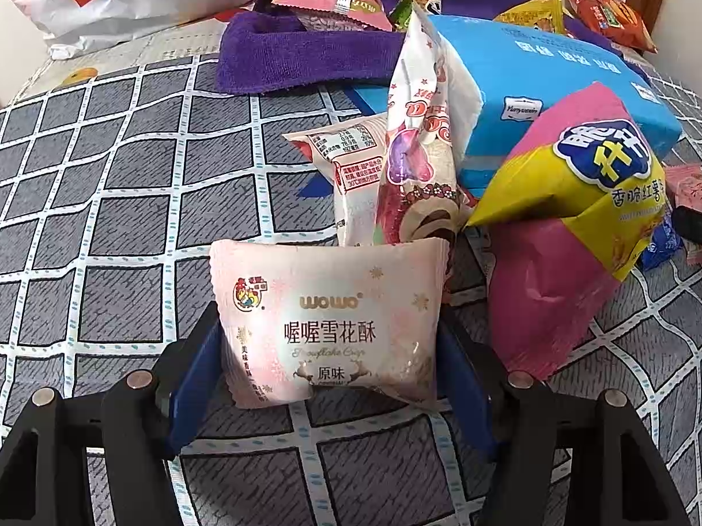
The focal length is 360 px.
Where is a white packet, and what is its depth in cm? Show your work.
Pixel: (333, 323)
Edge pixels: (329, 247), (330, 385)
Apparent size = √((330 - 329)² + (385 - 247)²) = 138 px
Physical size ≈ 3.7 cm
Distance = focal length × physical size / apparent size = 360 × 3.7 / 138 = 9.7 cm
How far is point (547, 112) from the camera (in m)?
0.116
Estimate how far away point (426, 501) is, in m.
0.076
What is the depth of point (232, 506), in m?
0.075
